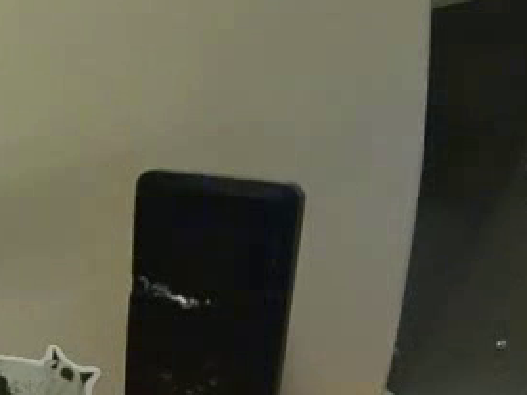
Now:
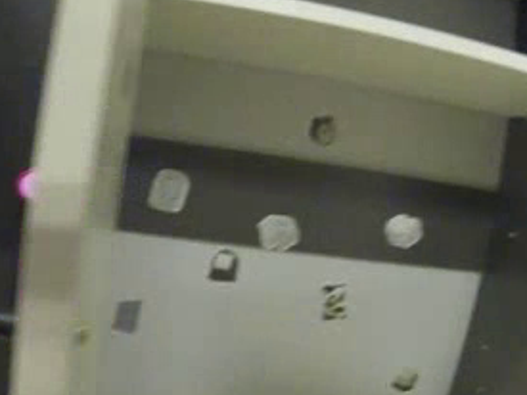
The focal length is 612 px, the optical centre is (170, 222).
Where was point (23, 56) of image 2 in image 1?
out of view
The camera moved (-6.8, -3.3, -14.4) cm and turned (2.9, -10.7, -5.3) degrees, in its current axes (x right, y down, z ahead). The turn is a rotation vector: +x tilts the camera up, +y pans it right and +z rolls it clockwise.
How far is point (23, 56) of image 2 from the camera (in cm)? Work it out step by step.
Same point in image 1: out of view, so can't triangulate
Depth by eye ~ 74.5 cm
